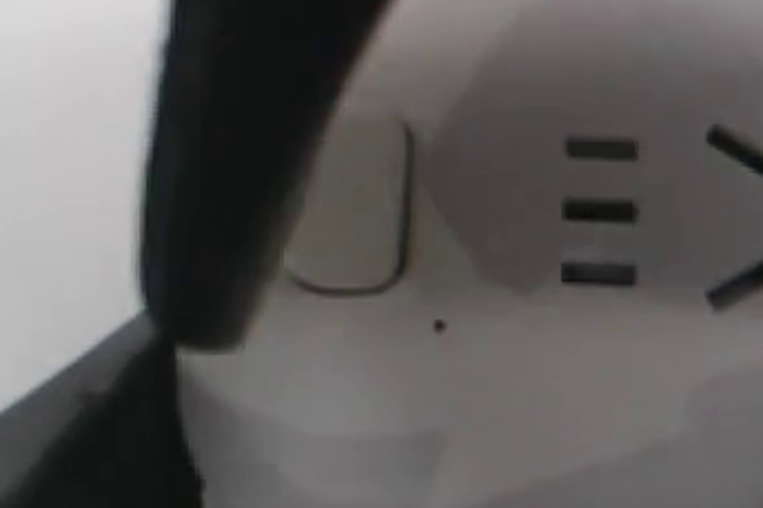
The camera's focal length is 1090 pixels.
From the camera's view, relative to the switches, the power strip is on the right.
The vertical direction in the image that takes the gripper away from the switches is down.
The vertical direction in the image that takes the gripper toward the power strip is up.
